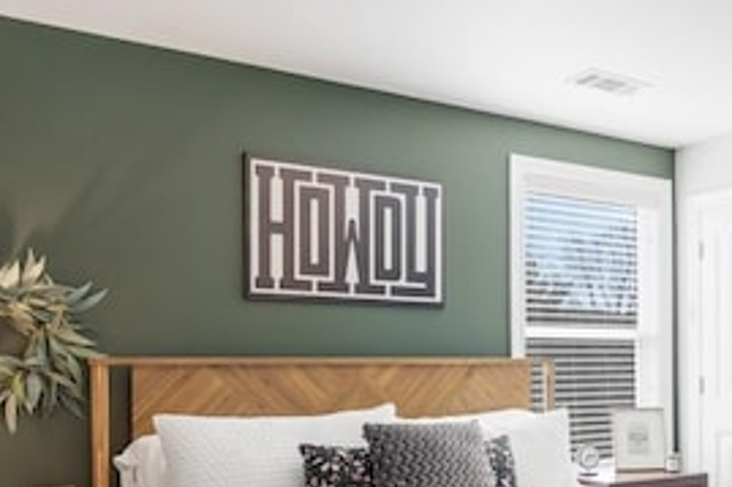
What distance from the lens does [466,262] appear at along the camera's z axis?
13.9ft

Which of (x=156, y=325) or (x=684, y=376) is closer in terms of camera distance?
(x=156, y=325)

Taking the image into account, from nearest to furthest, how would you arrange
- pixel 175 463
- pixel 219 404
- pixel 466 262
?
1. pixel 175 463
2. pixel 219 404
3. pixel 466 262

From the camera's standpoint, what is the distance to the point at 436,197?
13.8ft

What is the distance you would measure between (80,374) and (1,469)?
16.3 inches

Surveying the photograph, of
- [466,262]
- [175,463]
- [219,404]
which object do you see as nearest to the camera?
[175,463]

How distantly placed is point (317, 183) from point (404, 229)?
0.44 m

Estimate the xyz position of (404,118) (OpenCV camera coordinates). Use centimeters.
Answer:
(20, -56, 422)

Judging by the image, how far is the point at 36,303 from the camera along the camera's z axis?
3.43 m

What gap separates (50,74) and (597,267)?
264 cm

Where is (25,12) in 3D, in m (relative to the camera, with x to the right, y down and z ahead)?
(-1.14, -0.78, 3.57)

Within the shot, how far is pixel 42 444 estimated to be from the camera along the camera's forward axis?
11.3 feet

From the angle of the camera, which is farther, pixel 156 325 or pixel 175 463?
pixel 156 325

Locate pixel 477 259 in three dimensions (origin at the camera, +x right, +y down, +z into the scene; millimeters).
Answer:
(542, 80, 4275)

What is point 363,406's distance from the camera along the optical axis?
12.6 feet

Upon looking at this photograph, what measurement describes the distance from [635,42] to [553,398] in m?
1.83

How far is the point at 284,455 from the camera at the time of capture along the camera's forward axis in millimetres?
3111

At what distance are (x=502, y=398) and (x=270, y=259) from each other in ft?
4.01

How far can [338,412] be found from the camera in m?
3.74

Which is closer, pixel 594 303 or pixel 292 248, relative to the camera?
pixel 292 248

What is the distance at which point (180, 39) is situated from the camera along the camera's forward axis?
3.73 meters

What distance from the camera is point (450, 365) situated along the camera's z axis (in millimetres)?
4030

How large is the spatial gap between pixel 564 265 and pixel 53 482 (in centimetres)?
254
